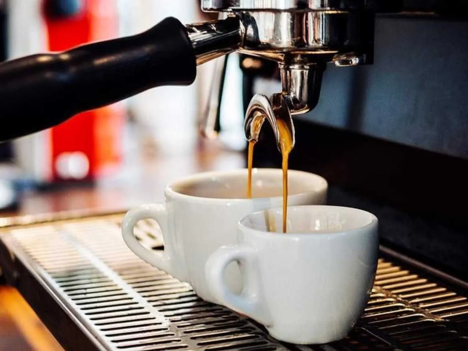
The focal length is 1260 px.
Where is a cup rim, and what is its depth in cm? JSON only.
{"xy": [234, 171], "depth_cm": 71.0}
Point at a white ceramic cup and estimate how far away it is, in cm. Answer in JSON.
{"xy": [213, 217], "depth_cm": 63.4}
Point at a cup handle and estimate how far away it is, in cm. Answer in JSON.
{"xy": [250, 280], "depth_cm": 59.4}
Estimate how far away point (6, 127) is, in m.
0.56
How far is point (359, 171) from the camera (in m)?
0.77
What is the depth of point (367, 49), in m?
0.61
